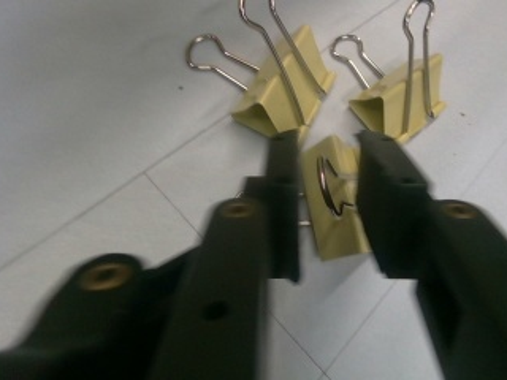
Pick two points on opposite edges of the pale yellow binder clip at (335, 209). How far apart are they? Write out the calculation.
Actual size ≈ 4.0 cm
Edges: (326, 139), (341, 255)
Size in the image = √((341 − 326)² + (255 − 139)²) = 117 px
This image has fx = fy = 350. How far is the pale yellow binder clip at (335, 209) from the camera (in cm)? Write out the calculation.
Depth = focal length × actual size / size in the image = 350 × 4.0 / 117 = 12.0 cm
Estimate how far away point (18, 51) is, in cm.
11.3
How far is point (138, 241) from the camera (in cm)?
11.0
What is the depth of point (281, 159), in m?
0.088
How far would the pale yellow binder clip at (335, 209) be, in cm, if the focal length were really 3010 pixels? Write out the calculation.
Depth = focal length × actual size / size in the image = 3010 × 4.0 / 117 = 102.9 cm
